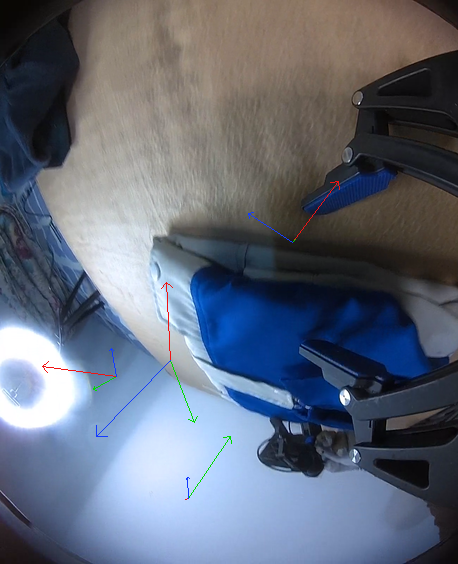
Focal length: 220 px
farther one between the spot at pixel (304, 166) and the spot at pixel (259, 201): spot at pixel (259, 201)
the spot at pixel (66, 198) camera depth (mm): 225
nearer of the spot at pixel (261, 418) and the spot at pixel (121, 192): spot at pixel (121, 192)
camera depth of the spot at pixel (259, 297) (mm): 122
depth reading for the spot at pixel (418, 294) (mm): 102
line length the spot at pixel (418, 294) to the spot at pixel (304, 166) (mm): 104
